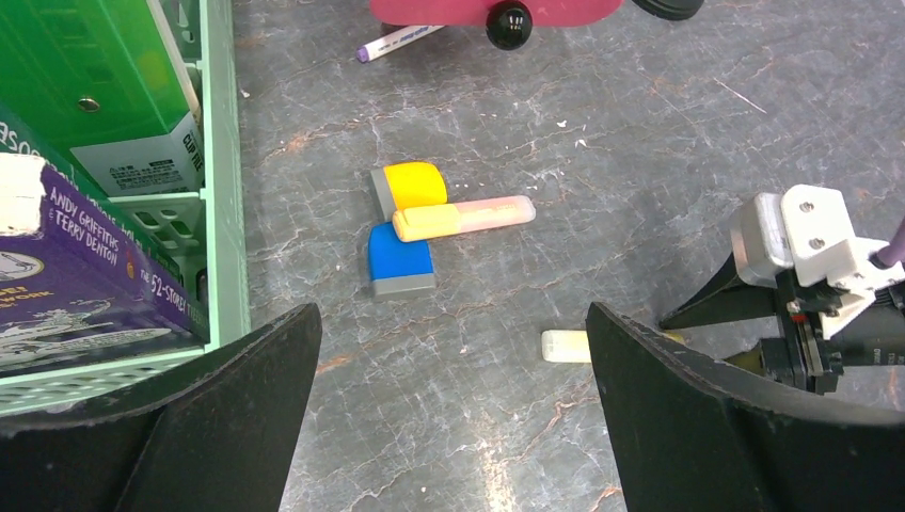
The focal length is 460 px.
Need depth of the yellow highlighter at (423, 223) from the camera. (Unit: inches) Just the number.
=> 12.4
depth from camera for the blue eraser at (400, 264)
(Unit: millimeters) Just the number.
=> 316
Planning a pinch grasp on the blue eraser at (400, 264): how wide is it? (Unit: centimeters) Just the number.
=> 4.1
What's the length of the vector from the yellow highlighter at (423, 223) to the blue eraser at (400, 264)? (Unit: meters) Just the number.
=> 0.032
